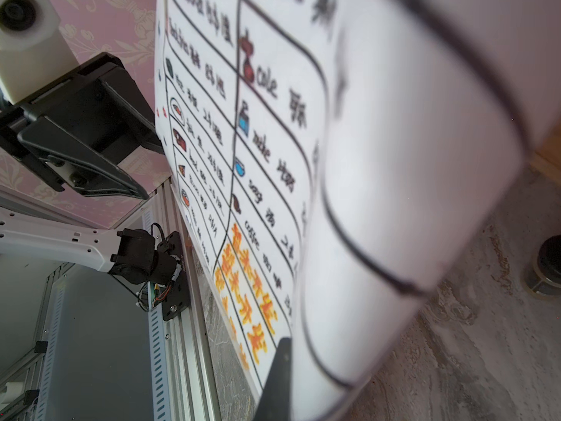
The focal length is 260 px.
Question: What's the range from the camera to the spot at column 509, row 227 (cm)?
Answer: 33.8cm.

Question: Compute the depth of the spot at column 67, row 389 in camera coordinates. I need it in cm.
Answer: 65.1cm.

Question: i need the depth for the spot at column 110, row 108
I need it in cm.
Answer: 22.2cm.

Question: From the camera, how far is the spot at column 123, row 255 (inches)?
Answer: 20.2in.

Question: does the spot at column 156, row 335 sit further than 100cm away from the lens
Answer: No.

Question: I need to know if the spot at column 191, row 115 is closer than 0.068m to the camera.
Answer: No.

